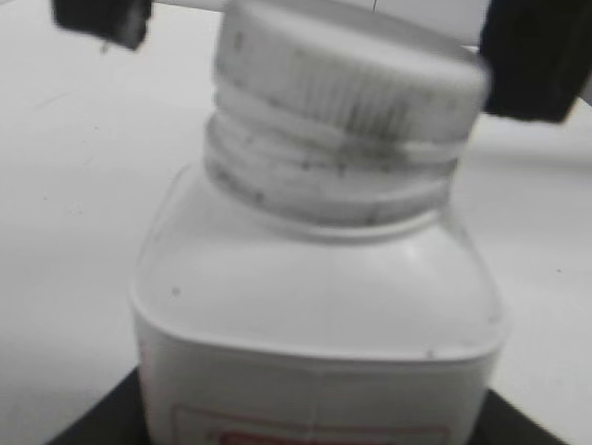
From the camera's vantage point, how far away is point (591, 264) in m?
0.268

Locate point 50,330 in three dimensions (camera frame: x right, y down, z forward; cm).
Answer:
(-8.9, 3.9, 18.7)

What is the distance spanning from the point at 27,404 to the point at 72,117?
0.224 metres

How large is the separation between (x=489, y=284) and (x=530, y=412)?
2.51 inches

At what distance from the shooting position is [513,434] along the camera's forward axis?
0.263ft

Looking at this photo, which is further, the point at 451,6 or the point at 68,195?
the point at 451,6

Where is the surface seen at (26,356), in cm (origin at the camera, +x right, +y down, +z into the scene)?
(-9.1, 4.5, 17.6)

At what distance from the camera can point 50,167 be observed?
28.2 cm

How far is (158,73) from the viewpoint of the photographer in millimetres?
426

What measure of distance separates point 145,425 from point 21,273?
6.05 inches

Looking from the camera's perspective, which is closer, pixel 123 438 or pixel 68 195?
pixel 123 438

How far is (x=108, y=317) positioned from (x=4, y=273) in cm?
5.0

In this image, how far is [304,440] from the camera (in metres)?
0.074

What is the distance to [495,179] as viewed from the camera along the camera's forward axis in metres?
0.337

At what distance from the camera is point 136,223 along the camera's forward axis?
0.815ft

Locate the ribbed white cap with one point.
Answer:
(350,80)

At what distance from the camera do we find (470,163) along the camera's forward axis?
0.354 metres

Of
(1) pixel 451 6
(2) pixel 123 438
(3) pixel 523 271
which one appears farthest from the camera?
(1) pixel 451 6
